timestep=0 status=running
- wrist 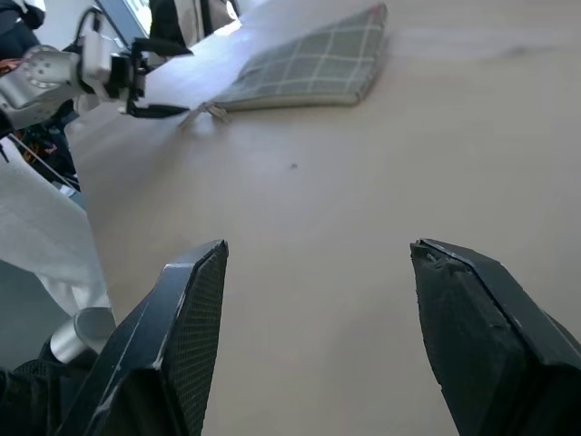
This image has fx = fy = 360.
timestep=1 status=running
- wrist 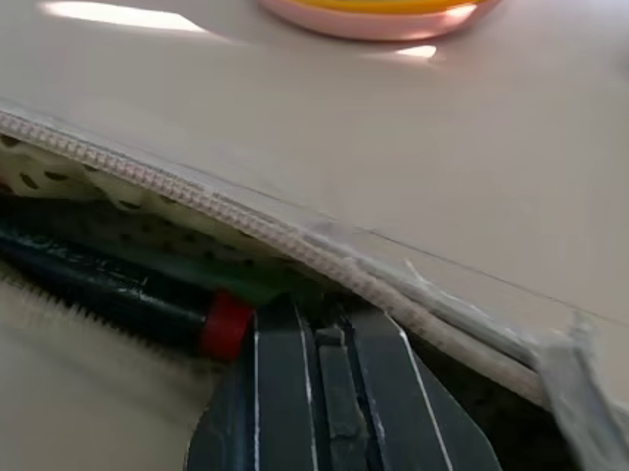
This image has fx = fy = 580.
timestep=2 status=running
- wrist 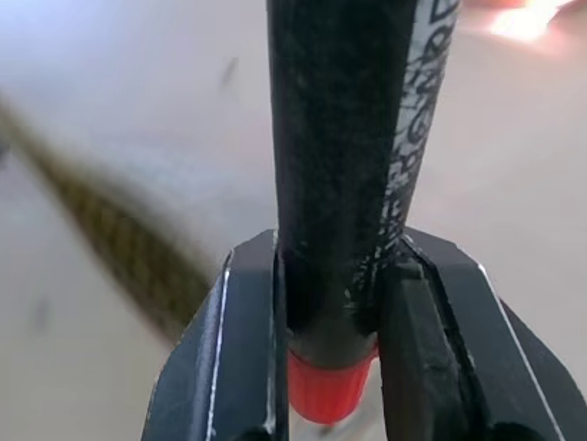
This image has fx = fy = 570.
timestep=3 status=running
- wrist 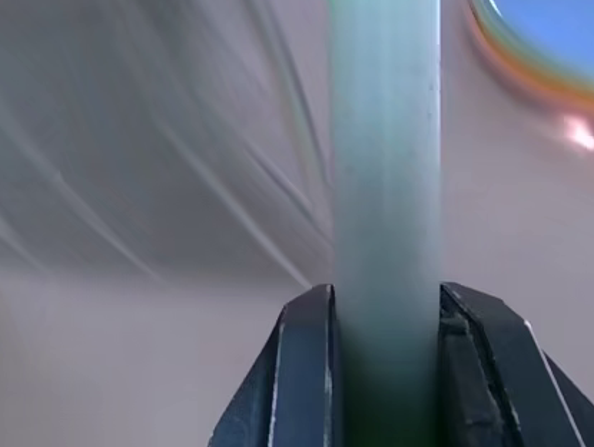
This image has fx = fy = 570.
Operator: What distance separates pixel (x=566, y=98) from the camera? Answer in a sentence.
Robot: Looking through the camera, pixel (x=566, y=98) is about 37.7 centimetres away.
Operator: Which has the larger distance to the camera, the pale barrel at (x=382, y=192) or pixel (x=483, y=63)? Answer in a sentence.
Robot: Out of the pale barrel at (x=382, y=192) and pixel (x=483, y=63), the one further from the camera is pixel (x=483, y=63).
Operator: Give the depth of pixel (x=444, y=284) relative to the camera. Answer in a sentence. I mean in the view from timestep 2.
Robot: The distance from the camera to pixel (x=444, y=284) comes out to 7.4 centimetres.
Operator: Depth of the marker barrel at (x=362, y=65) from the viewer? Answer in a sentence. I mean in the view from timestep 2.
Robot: The marker barrel at (x=362, y=65) has a depth from the camera of 5.3 centimetres.
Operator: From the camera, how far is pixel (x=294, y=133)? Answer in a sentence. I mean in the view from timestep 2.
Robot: The picture puts pixel (x=294, y=133) at a depth of 6.2 centimetres.
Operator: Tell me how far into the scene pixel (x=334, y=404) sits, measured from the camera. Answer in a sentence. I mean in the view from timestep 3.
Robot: From where the picture was taken, pixel (x=334, y=404) is about 6.4 centimetres away.
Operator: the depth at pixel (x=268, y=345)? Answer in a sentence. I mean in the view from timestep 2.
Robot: Pixel (x=268, y=345) sits 6.5 centimetres from the camera.
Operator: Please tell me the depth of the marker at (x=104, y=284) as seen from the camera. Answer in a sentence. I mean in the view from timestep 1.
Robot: The distance from the camera to the marker at (x=104, y=284) is 11.0 centimetres.
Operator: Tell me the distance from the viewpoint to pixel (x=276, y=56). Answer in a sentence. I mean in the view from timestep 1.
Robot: Pixel (x=276, y=56) lies at roughly 37.0 centimetres from the camera.
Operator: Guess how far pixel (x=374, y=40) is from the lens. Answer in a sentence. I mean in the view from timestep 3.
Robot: From the look of it, pixel (x=374, y=40) is 7.6 centimetres from the camera.
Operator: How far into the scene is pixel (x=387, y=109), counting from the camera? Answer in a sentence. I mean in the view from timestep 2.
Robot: Measured from the camera, pixel (x=387, y=109) is 5.7 centimetres away.
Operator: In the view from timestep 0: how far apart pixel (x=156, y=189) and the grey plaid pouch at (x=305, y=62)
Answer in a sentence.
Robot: From pixel (x=156, y=189) to the grey plaid pouch at (x=305, y=62) it is 21.8 centimetres.
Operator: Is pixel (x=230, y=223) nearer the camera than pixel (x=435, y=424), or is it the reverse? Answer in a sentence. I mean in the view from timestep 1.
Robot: Comparing pixel (x=230, y=223) and pixel (x=435, y=424), the smaller distance from the camera belongs to pixel (x=435, y=424).
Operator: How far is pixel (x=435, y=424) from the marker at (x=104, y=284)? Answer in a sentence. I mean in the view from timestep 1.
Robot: Pixel (x=435, y=424) and the marker at (x=104, y=284) sit about 7.3 centimetres from each other.
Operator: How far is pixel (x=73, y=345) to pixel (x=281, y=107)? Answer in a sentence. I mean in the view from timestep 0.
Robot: The 3D distance between pixel (x=73, y=345) and pixel (x=281, y=107) comes to 37.0 centimetres.
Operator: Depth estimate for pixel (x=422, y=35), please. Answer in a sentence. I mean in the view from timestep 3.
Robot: Pixel (x=422, y=35) has a depth from the camera of 7.7 centimetres.
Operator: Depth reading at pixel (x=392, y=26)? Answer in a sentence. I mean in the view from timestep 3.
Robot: The distance between the lens and pixel (x=392, y=26) is 7.6 centimetres.
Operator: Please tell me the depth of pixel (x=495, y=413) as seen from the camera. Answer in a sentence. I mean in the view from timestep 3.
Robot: From the look of it, pixel (x=495, y=413) is 6.1 centimetres from the camera.
